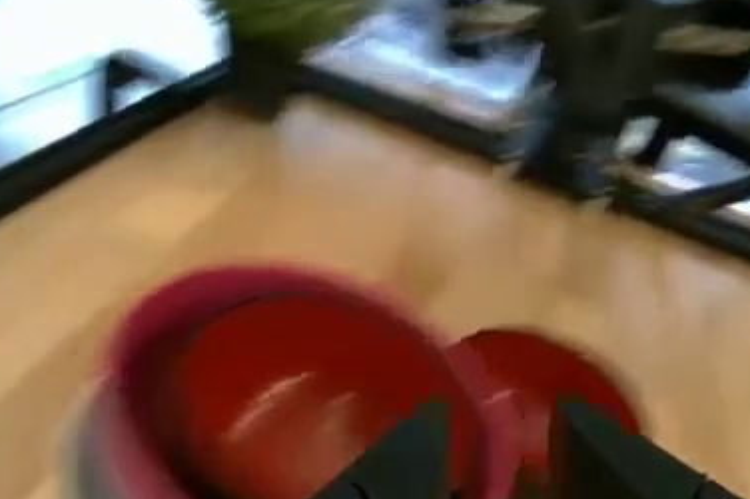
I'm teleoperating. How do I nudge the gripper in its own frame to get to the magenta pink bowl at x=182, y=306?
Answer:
Left: 4.1 inches, down: 1.1 inches and forward: 5.1 inches.
